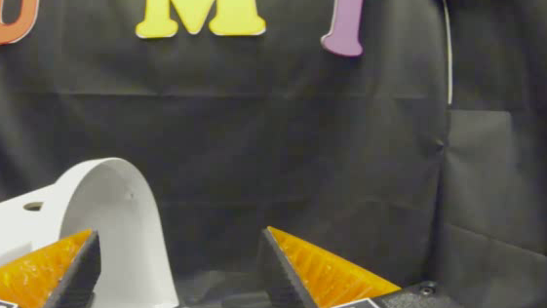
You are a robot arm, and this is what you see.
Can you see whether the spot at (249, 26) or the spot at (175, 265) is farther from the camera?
spot at (175, 265)
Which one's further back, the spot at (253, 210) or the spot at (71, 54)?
spot at (253, 210)
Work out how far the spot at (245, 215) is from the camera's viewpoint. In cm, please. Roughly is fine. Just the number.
104
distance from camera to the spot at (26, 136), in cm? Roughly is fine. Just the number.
81
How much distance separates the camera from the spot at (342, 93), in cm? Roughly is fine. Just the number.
96
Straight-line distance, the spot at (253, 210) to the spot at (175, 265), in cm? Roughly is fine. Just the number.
39
